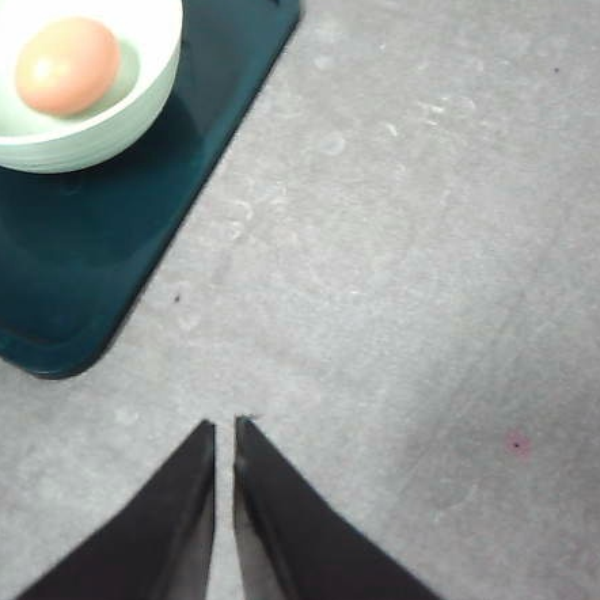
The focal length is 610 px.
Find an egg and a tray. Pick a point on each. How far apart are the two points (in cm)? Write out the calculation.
Egg: pixel (68, 63), depth: about 29.9 cm
Tray: pixel (29, 265), depth: about 29.9 cm
Difference in the image plane: about 10.0 cm
Depth difference = 29.9 - 29.9 = 0.0 cm
Distance = sqrt(difference in the image plane^2 + depth difference^2) = sqrt(10.0^2 + 0.0^2) = 10.0 cm
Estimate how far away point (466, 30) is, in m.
0.35
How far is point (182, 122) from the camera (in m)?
0.33
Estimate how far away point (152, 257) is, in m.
0.29
